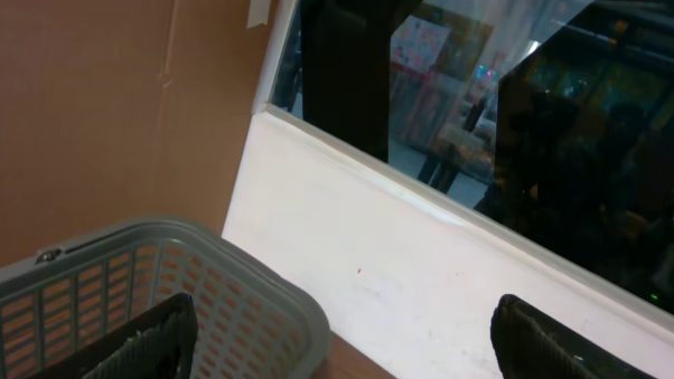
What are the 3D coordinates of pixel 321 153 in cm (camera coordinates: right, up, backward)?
(-2.9, 7.0, -71.5)

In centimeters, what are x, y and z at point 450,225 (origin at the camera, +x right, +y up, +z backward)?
(19.7, -6.2, -62.8)

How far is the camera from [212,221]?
0.816 meters

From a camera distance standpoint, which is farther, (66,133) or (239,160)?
(239,160)

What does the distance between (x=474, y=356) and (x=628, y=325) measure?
0.806 feet

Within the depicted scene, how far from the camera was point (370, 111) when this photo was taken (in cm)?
67.2

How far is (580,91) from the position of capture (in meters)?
0.516

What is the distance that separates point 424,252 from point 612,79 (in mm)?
387

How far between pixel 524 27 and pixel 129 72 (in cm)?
56.8

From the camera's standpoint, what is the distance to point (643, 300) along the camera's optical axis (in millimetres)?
545

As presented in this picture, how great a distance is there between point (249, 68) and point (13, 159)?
0.391m

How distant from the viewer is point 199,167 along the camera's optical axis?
0.701 metres

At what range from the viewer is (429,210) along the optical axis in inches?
25.19

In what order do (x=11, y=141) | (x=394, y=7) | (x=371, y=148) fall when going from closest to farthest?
1. (x=11, y=141)
2. (x=394, y=7)
3. (x=371, y=148)

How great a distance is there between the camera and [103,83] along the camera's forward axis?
471 millimetres

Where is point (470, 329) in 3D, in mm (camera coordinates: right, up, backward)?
(241, -252, -652)

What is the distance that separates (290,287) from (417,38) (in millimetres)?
447

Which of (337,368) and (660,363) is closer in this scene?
(660,363)

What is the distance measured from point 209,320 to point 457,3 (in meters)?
0.601

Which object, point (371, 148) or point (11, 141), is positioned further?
point (371, 148)

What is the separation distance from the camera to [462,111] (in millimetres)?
598

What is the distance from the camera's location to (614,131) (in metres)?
0.510

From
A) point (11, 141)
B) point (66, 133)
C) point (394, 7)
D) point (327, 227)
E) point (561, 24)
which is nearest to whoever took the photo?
point (11, 141)
